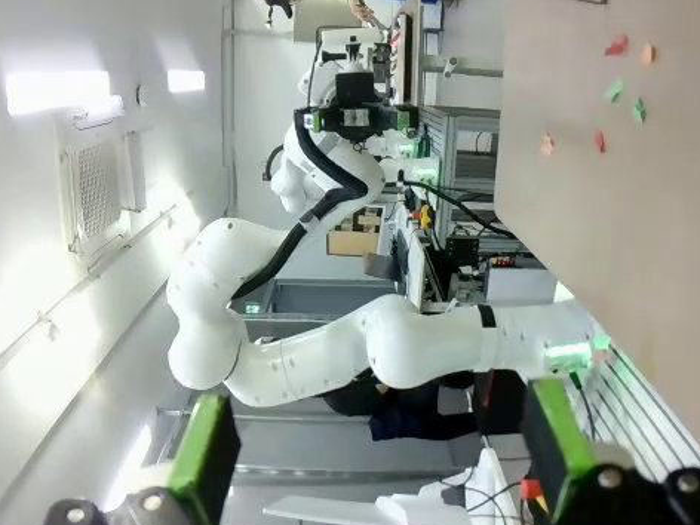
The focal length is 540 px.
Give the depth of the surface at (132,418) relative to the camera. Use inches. around 129.5 inches
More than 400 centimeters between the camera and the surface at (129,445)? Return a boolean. false
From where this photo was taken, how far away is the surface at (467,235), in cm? around 235.9 centimeters
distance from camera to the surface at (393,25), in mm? around 2452 millimeters
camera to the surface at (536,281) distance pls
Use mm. around 2410 millimeters
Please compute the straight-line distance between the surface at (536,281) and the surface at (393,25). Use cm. around 142.0 centimeters
